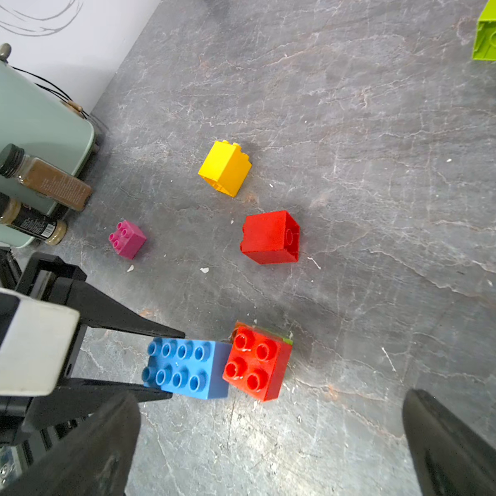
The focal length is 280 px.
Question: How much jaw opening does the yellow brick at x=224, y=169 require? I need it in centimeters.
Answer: My estimate is 4 centimeters.

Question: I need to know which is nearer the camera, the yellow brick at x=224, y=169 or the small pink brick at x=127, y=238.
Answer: The yellow brick is closer to the camera.

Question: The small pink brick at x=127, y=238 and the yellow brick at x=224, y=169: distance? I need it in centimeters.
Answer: Best guess: 15 centimeters.

